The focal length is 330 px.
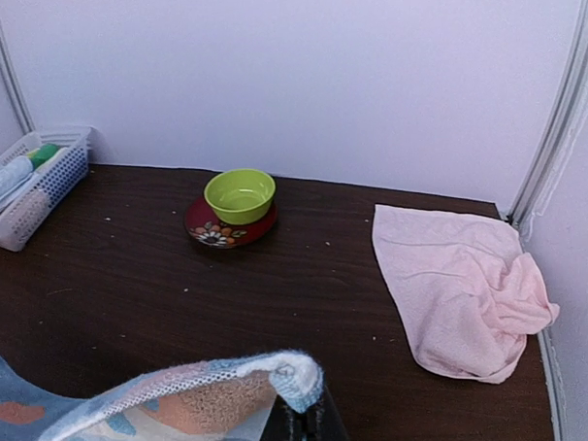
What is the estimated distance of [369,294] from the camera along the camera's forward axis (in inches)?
17.18

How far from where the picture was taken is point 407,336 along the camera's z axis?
1.264 ft

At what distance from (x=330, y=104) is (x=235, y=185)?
0.21 m

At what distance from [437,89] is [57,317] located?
69.1cm

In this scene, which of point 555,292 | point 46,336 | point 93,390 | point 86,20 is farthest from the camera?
point 86,20

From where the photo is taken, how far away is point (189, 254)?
0.49 meters

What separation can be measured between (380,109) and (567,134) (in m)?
0.33

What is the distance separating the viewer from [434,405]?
0.32m

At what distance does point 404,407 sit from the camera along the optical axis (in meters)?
0.32

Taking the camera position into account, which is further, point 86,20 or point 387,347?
point 86,20

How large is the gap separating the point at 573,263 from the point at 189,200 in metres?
0.67

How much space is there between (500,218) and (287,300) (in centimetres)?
43.5

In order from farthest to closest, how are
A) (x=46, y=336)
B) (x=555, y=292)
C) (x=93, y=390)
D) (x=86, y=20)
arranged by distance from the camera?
(x=86, y=20) → (x=555, y=292) → (x=46, y=336) → (x=93, y=390)

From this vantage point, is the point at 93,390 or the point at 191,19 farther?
the point at 191,19

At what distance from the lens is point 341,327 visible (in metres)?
0.40

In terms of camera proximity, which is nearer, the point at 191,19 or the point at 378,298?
the point at 378,298

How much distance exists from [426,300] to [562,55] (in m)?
0.45

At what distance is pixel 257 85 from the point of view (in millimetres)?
528

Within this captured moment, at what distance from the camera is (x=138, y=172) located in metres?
0.67

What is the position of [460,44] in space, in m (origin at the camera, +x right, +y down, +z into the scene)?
(0.251, -0.268, 0.406)

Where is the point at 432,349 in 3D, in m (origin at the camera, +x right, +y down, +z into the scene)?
(0.163, 0.153, 0.347)

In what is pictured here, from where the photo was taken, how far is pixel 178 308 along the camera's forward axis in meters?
0.42

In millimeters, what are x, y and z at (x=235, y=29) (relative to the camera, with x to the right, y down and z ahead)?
(-96, -307, 465)
